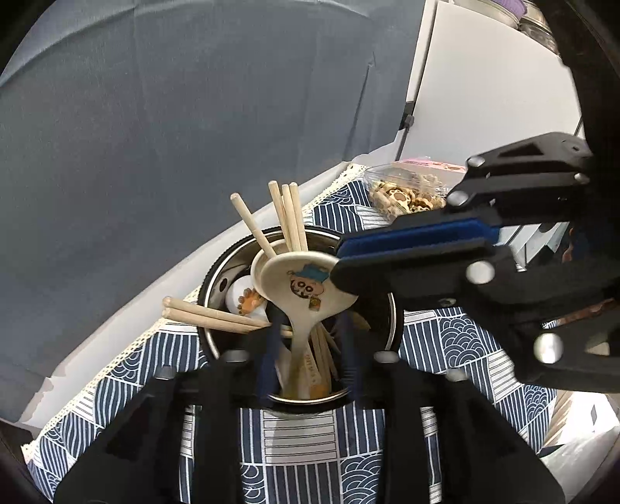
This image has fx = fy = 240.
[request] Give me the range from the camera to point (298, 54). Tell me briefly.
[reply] The camera sees point (298, 54) at a depth of 21.5 centimeters.
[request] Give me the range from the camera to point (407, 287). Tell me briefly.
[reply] The camera sees point (407, 287) at a depth of 6.4 centimeters.
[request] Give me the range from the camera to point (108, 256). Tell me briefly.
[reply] The camera sees point (108, 256) at a depth of 19.1 centimeters.
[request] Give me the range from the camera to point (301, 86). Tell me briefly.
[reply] The camera sees point (301, 86) at a depth of 25.6 centimeters.
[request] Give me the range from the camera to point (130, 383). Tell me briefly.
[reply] The camera sees point (130, 383) at a depth of 18.9 centimeters.
